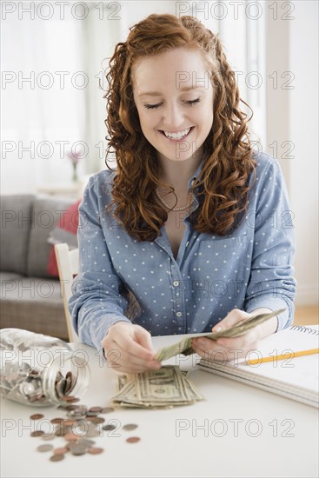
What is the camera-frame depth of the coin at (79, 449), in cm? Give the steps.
Edge pixels: (69, 450), (86, 450)
Physical size across the line of sight ≈ 2.3 cm
Size in the image = 86 - 69 = 17 px
Focal length ≈ 670 px
Distance from the camera = focal length × physical size / size in the image = 670 × 2.3 / 17 = 90.6 cm
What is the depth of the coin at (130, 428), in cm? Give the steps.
Edge pixels: (122, 427), (137, 427)
Physical size across the line of sight ≈ 2.2 cm
Size in the image = 137 - 122 = 15 px
Distance from the camera = focal length × physical size / size in the image = 670 × 2.2 / 15 = 98.3 cm
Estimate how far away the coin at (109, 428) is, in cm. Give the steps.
Edge pixels: (101, 428), (115, 428)
Physical size across the line of sight ≈ 2.0 cm
Size in the image = 115 - 101 = 14 px
Distance from the camera = focal length × physical size / size in the image = 670 × 2.0 / 14 = 95.7 cm
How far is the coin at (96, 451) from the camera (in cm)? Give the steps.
Edge pixels: (88, 451), (103, 451)
Physical size across the line of sight ≈ 2.1 cm
Size in the image = 103 - 88 = 15 px
Distance from the camera = focal length × physical size / size in the image = 670 × 2.1 / 15 = 93.8 cm
